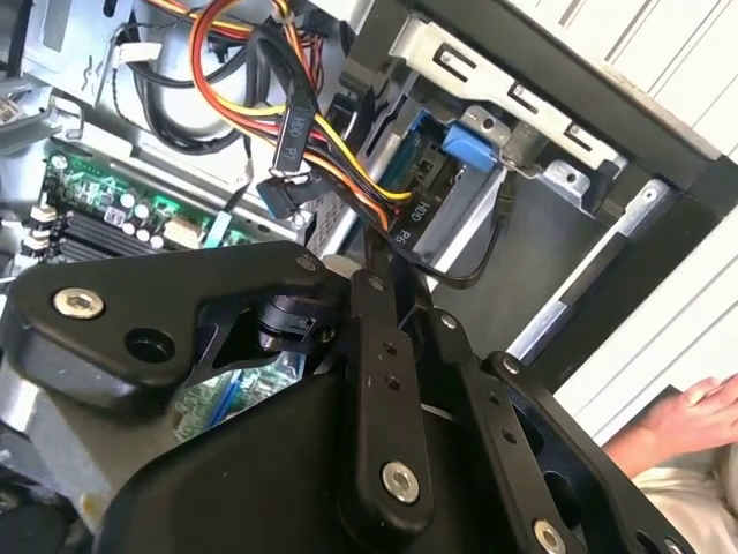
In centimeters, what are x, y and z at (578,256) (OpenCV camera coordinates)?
(7.7, -0.7, 16.6)

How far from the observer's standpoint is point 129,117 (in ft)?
0.905

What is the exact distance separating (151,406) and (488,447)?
0.054m

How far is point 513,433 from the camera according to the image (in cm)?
8.4

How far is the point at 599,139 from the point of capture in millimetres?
139

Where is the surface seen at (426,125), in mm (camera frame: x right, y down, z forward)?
(20, -51, 155)

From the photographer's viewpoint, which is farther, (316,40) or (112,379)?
(316,40)

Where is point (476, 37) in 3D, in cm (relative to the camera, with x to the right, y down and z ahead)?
(2.9, -6.4, 12.1)

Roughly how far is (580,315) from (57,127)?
29.1cm

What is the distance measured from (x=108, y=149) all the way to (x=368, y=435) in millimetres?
284

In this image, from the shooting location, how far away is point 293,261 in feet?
0.353

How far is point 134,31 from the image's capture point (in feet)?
0.774

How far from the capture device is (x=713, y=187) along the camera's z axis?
0.469 feet

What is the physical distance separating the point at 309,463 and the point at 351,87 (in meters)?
0.099

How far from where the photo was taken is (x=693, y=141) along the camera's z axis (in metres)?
0.135

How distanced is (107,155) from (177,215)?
55mm

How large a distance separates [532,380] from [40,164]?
1.037 ft

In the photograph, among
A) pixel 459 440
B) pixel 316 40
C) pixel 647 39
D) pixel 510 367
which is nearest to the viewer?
pixel 459 440

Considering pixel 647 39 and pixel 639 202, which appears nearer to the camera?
pixel 639 202

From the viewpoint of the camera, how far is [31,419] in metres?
0.065

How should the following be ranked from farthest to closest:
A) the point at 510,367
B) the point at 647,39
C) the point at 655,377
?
the point at 655,377 > the point at 647,39 > the point at 510,367

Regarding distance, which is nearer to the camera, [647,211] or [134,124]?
[647,211]

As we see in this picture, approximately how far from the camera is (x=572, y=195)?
16.2 centimetres
